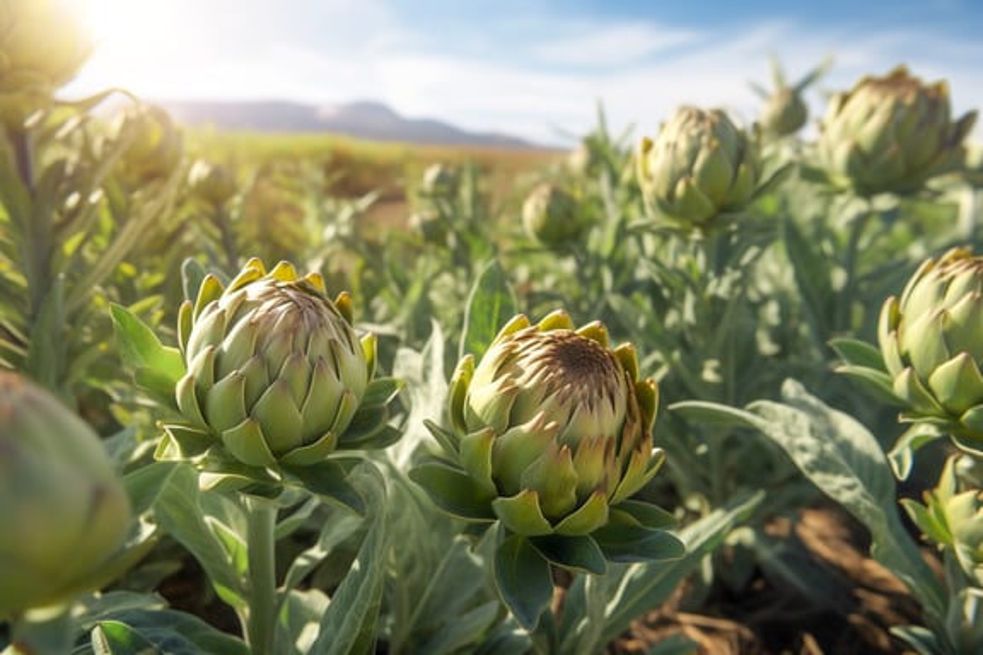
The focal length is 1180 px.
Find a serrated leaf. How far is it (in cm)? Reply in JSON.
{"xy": [487, 309], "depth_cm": 64.0}
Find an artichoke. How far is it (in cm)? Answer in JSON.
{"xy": [548, 430], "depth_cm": 51.7}
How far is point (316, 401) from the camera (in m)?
0.507
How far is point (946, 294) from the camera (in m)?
0.608
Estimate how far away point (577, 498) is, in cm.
52.3
